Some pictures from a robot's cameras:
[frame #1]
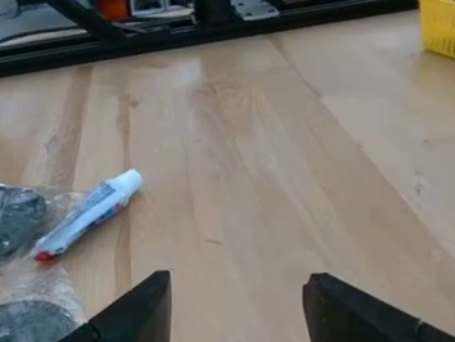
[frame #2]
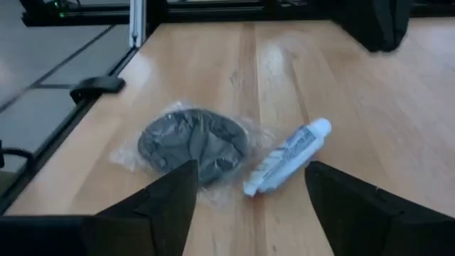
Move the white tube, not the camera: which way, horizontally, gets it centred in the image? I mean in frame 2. left
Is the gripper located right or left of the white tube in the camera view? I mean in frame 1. right
